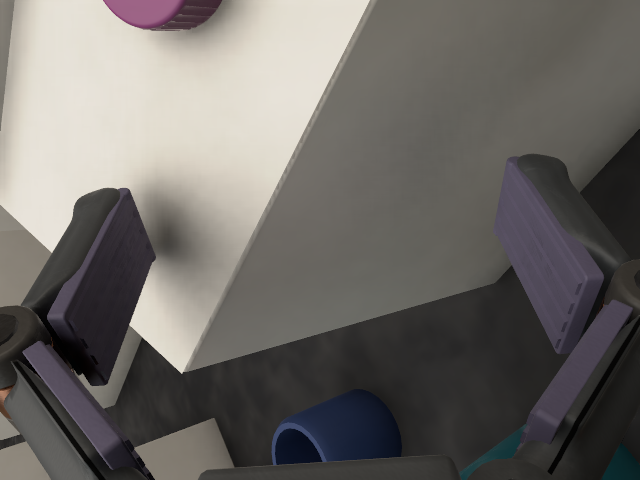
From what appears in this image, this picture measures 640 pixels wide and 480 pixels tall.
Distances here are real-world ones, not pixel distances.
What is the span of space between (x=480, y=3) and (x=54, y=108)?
0.120m

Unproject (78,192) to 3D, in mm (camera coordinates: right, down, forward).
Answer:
(-75, -15, 154)

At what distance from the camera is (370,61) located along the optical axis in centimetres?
10.5

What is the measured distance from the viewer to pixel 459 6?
0.108 metres

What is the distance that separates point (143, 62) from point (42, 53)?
39 mm

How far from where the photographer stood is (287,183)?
0.393 feet

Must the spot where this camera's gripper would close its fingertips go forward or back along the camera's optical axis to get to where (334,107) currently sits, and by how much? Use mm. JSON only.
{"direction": "back", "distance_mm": 27}

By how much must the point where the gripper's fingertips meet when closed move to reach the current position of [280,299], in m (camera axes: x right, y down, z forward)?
(-0.013, 0.028, 0.025)

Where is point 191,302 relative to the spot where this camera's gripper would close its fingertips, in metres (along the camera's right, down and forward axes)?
(-0.038, 0.027, 0.010)

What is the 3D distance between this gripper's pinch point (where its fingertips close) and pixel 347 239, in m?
0.024

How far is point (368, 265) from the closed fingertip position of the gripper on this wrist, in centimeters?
5.0

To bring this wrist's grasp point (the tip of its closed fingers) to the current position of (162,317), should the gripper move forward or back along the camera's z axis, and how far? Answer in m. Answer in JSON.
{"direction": "forward", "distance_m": 0.019}

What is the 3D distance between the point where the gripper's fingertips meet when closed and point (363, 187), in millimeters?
14

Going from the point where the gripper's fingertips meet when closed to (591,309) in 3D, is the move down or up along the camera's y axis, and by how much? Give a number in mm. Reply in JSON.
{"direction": "down", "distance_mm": 23}

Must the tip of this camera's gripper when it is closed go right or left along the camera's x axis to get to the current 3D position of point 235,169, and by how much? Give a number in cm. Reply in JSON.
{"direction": "left", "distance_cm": 2.1}

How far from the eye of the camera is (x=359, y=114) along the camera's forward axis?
0.116 meters

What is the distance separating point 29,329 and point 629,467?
0.279 meters

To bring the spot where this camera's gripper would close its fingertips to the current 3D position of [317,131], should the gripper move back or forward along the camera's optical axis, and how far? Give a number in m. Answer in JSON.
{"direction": "back", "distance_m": 0.024}

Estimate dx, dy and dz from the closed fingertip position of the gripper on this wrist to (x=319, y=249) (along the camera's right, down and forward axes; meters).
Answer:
(0.000, 0.012, 0.015)

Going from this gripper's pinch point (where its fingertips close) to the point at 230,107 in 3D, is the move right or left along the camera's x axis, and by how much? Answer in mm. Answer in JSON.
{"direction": "left", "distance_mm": 21}
